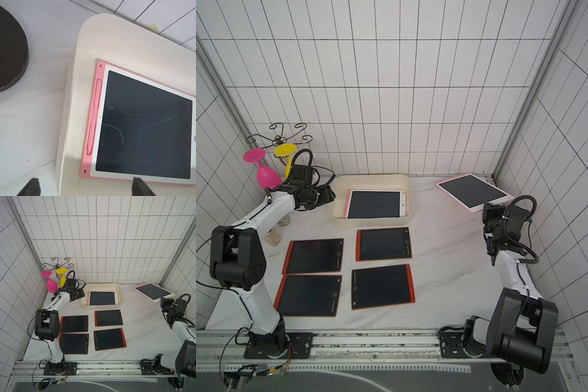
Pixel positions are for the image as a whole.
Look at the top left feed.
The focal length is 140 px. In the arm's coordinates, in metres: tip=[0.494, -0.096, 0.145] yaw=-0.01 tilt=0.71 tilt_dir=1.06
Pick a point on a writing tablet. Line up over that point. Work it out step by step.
Writing tablet: at (145, 127)
Spot straight below the gripper: (50, 153)
Error right in the picture ~ 0.170 m
Error up in the picture ~ 0.036 m
Picture right, in the arm's axes = (cos(yaw), sin(yaw)) = (cos(-0.01), sin(-0.01)) = (1.000, -0.010)
Picture up, in the arm's axes = (-sin(yaw), cos(yaw)) = (0.010, 1.000)
Move = error right * picture right + error up * picture up = 0.170 * (1.000, -0.010) + 0.036 * (0.010, 1.000) = (0.170, 0.034) m
New position = tip + move = (0.494, -0.096) + (0.170, 0.034) = (0.664, -0.062) m
Distance to move = sqrt(0.170**2 + 0.034**2) = 0.173 m
Lined up before the move (within 0.02 m)? 0.173 >= 0.02, so no
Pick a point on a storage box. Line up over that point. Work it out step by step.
Storage box: at (113, 37)
Spot straight below the gripper: (50, 153)
Error right in the picture ~ 0.084 m
Error up in the picture ~ 0.168 m
Picture right, in the arm's axes = (cos(yaw), sin(yaw)) = (cos(-0.01), sin(-0.01)) = (1.000, -0.010)
Picture up, in the arm's axes = (-sin(yaw), cos(yaw)) = (0.010, 1.000)
Move = error right * picture right + error up * picture up = 0.084 * (1.000, -0.010) + 0.168 * (0.010, 1.000) = (0.086, 0.167) m
New position = tip + move = (0.494, -0.096) + (0.086, 0.167) = (0.580, 0.071) m
Distance to move = sqrt(0.086**2 + 0.167**2) = 0.188 m
Lined up before the move (within 0.02 m)? 0.188 >= 0.02, so no
